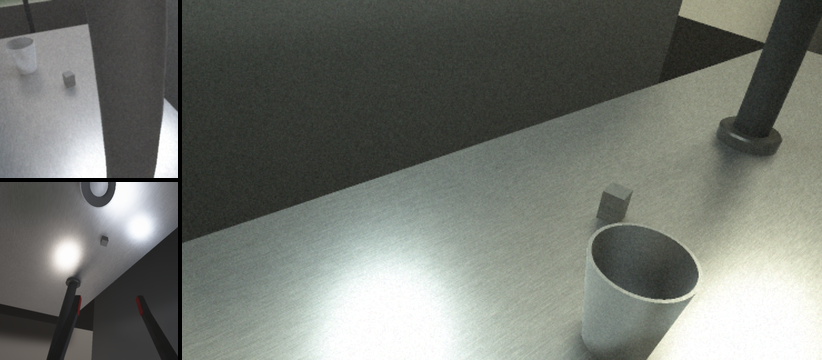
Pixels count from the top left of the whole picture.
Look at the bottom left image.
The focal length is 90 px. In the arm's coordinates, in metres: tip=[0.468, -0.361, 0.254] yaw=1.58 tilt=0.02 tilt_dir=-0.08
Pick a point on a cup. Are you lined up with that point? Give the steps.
Cup: pixel (98, 193)
Going straight down, the gripper lands at: (103, 222)
Offset right in the picture ≈ -0.018 m
Offset up in the picture ≈ 0.083 m
Picture right, in the arm's axes = (cos(yaw), sin(yaw)) = (cos(1.58), sin(1.58)) = (-0.009, 1.000)
Picture up, in the arm's axes = (-sin(yaw), cos(yaw)) = (-1.000, -0.009)
Move = offset right × picture right + offset up × picture up = -0.018 × (-0.009, 1.000) + 0.083 × (-1.000, -0.009) = (-0.083, -0.019) m
New position = tip + move = (0.468, -0.361) + (-0.083, -0.019) = (0.385, -0.380) m
Distance to move = √((-0.083)² + (-0.019)²) = 0.085 m
Lined up (within 0.02 m)? 0.085 ≥ 0.02, so no
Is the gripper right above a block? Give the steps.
Block: pixel (104, 241)
Going straight down, the gripper lands at: (103, 222)
Offset right in the picture ≈ 0.003 m
Offset up in the picture ≈ -0.055 m
Picture right, in the arm's axes = (cos(yaw), sin(yaw)) = (cos(1.58), sin(1.58)) = (-0.009, 1.000)
Picture up, in the arm's axes = (-sin(yaw), cos(yaw)) = (-1.000, -0.009)
Move = offset right × picture right + offset up × picture up = 0.003 × (-0.009, 1.000) + (-0.055) × (-1.000, -0.009) = (0.055, 0.003) m
New position = tip + move = (0.468, -0.361) + (0.055, 0.003) = (0.523, -0.358) m
Distance to move = √(0.055² + 0.003²) = 0.055 m
Lined up (within 0.02 m)? 0.055 ≥ 0.02, so no
